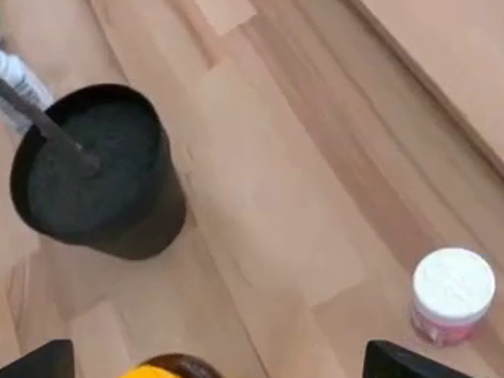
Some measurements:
Prompt: Would lifting the black plant pot seen at (112, 209) straight up in the picture leave it on the left side of the image?
Response: yes

Prompt: To centre the black plant pot seen at (112, 209) in a zoomed-in view, which direction should the view window pan, left or right?
Response: left

